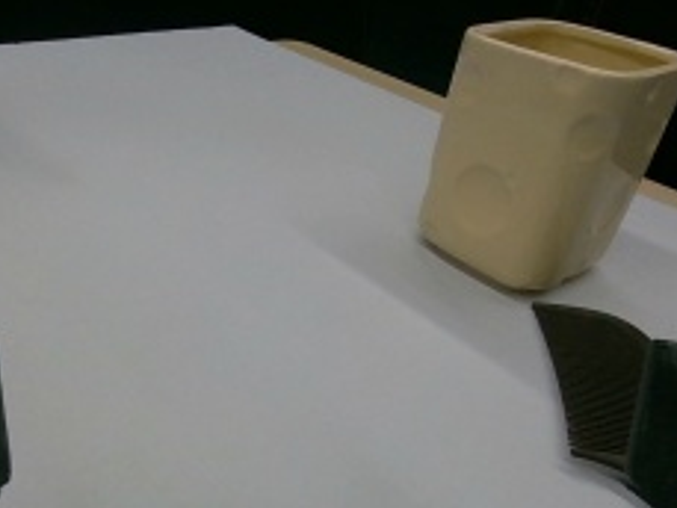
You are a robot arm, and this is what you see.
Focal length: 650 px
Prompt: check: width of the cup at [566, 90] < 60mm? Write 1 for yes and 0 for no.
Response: 0

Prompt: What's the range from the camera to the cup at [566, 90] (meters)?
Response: 0.257m, roughly.

